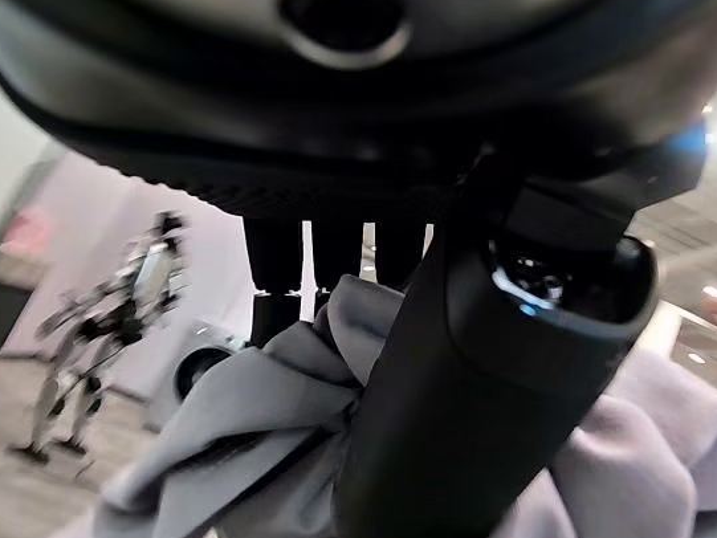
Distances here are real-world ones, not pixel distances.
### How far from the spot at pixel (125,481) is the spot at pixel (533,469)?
distance from the spot at pixel (533,469) to the spot at pixel (125,481) is roughly 9.8 cm

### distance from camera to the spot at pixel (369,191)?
From where the picture was taken, the spot at pixel (369,191) is about 7.5 cm away.

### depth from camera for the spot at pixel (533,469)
The spot at pixel (533,469) is at a depth of 6.8 cm.

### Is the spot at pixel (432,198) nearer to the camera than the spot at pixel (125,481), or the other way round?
Measured from the camera, the closer of the spot at pixel (125,481) and the spot at pixel (432,198) is the spot at pixel (432,198).

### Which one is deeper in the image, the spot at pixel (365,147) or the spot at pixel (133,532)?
Of the two, the spot at pixel (133,532) and the spot at pixel (365,147), the farther is the spot at pixel (133,532).

